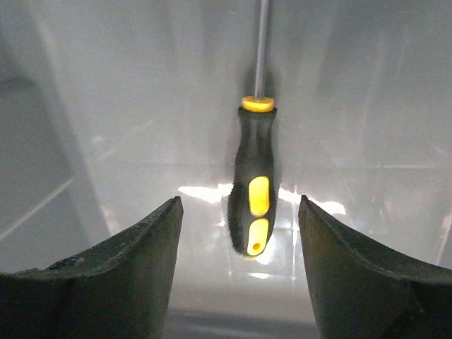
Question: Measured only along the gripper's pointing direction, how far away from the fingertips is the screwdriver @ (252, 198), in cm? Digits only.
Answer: 1.6

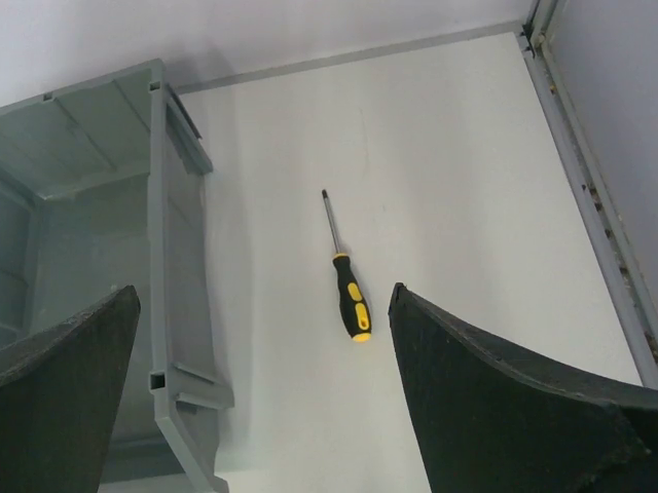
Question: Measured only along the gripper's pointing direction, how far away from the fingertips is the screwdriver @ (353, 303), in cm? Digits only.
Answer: 16.9

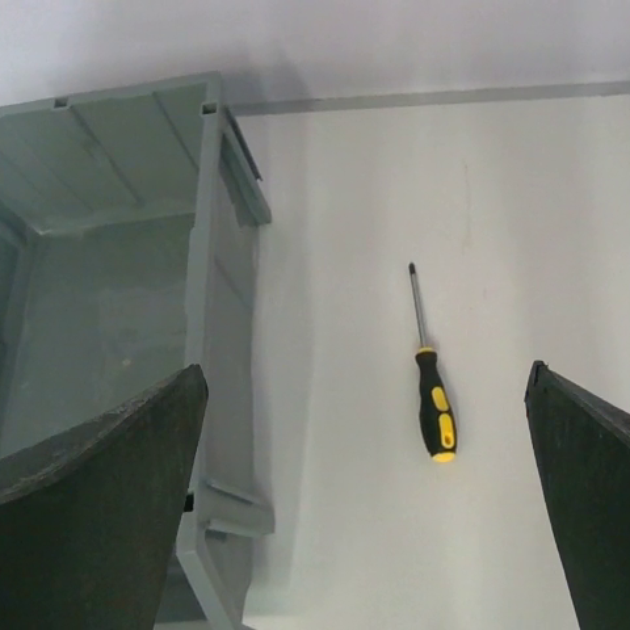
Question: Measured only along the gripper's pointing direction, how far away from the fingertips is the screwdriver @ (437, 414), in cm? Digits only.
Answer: 15.6

